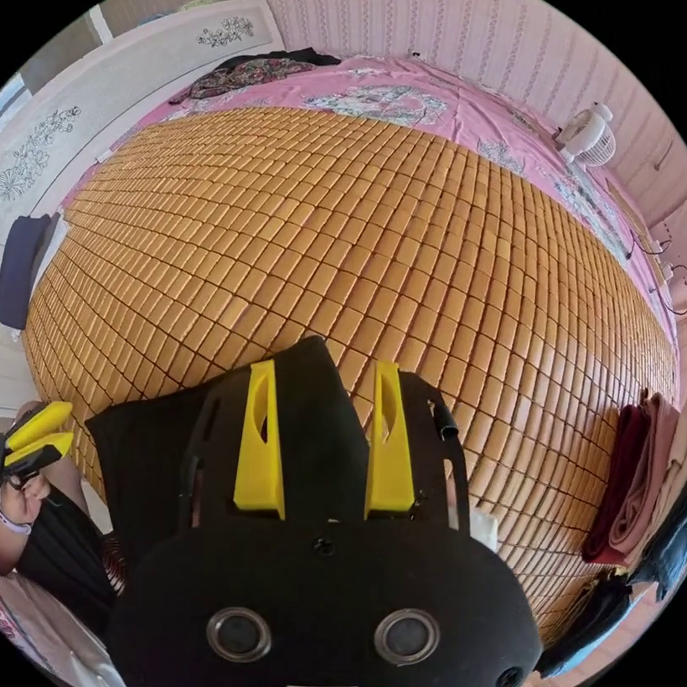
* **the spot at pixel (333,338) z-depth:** 0.248 metres.
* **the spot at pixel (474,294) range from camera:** 0.267 metres.
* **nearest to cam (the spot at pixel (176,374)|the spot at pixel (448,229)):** The spot at pixel (176,374).
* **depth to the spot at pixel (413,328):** 0.253 metres.
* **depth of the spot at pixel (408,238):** 0.289 metres.
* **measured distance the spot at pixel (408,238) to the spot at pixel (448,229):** 0.068 metres.
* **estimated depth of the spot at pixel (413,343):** 0.248 metres.
